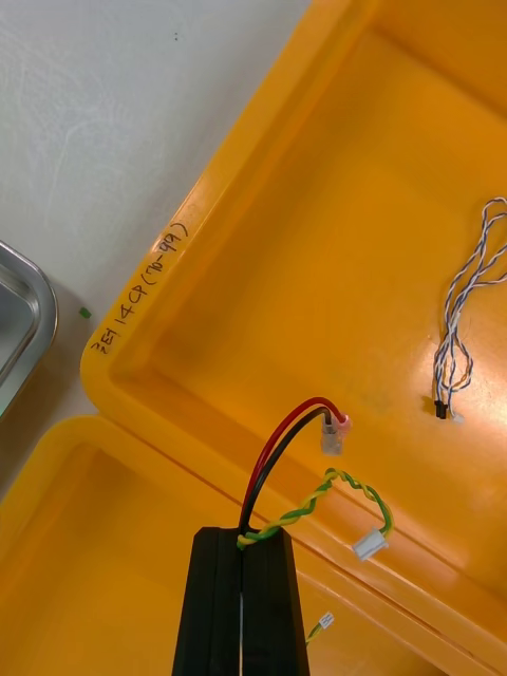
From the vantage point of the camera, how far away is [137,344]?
0.232 m

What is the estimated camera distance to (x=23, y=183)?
0.913ft

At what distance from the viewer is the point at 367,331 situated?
0.276 meters

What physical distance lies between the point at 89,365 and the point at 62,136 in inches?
6.61

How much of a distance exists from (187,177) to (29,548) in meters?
0.271

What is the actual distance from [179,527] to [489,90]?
35.2 centimetres

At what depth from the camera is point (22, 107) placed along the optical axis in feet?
0.907

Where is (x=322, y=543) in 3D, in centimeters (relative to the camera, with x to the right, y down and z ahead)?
(4.1, 10.7, 21.6)

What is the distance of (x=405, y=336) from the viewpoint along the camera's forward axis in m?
0.275

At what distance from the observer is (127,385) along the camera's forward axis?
227mm

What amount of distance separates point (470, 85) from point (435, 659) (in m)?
0.341

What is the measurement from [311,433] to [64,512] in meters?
0.176

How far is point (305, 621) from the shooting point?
284 mm

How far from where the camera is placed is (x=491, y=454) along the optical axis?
0.277 m

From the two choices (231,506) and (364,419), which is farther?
(364,419)

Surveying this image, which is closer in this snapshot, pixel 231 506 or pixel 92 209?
pixel 231 506

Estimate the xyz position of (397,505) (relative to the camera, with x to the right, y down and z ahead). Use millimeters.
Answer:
(103, 113, 280)

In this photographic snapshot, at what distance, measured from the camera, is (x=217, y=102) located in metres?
0.276

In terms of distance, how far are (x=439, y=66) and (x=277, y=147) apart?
119 mm

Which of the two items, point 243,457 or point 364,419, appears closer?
point 243,457

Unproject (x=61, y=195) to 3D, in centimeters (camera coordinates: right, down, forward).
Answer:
(-12.3, -9.6, 27.9)
